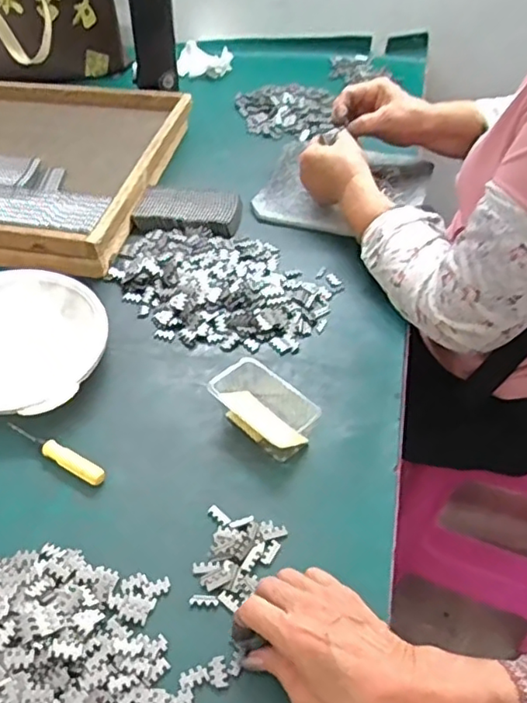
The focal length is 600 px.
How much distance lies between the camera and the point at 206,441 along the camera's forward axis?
567mm

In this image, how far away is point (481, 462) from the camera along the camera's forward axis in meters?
0.795

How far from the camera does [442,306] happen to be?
621 mm

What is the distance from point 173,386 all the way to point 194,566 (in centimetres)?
20.3

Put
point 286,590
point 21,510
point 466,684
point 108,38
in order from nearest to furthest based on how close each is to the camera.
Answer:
point 466,684
point 286,590
point 21,510
point 108,38

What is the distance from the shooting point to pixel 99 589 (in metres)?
0.449

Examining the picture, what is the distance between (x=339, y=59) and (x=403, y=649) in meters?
1.034

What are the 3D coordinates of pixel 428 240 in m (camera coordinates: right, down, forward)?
(0.174, -0.115, 0.683)

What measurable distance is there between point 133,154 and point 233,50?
1.204ft

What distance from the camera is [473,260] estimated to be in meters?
0.587

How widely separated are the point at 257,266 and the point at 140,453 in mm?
294

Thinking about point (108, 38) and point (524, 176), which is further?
point (108, 38)

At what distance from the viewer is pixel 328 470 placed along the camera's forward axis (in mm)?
546

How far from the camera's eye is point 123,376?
2.035ft

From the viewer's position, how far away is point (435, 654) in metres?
0.377

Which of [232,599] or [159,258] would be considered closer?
[232,599]

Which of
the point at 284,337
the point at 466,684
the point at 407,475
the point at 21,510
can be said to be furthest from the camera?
the point at 407,475

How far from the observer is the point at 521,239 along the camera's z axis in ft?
1.805

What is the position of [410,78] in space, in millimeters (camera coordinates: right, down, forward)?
(241, -447, 1095)

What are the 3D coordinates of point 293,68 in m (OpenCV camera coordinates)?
(0.048, -0.488, 1.134)

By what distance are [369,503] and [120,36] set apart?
3.139ft

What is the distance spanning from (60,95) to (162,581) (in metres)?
0.825

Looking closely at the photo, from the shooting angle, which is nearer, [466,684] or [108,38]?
[466,684]
